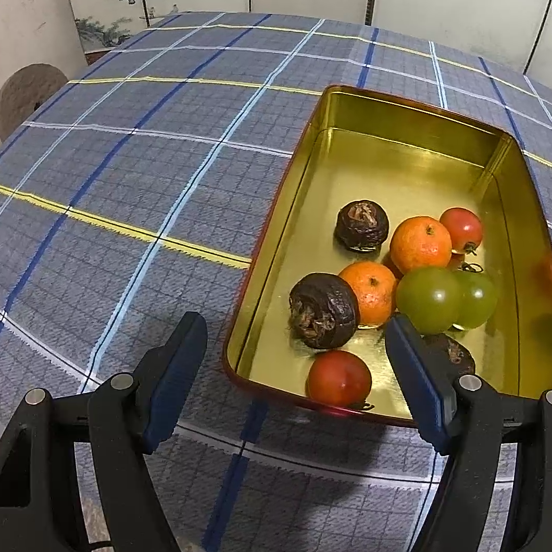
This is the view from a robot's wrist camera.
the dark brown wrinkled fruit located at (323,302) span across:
3 cm
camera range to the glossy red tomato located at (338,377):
14 cm
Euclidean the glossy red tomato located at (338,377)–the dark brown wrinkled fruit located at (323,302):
4 cm
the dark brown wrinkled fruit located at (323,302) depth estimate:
15 cm
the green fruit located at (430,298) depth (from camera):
14 cm
